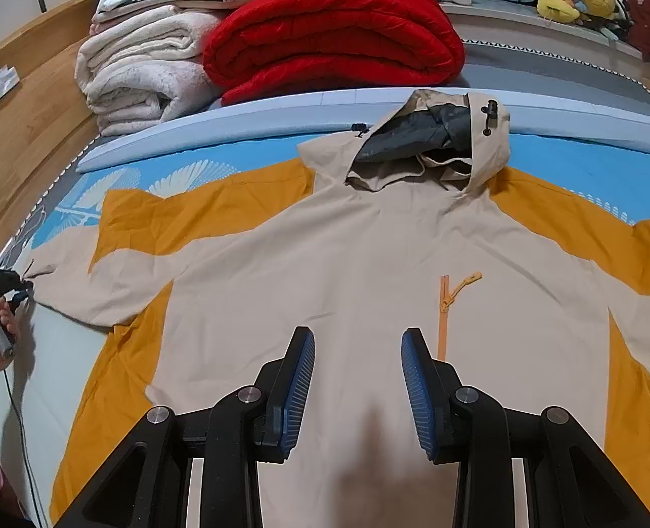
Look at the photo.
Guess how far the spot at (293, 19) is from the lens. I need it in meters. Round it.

About 0.47 m

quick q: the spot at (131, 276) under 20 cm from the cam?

No

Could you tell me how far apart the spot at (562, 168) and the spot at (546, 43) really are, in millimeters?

About 772 mm

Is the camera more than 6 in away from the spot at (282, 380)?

No

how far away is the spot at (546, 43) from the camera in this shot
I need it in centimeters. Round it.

About 65 cm

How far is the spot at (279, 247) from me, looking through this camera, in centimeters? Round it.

About 33 cm

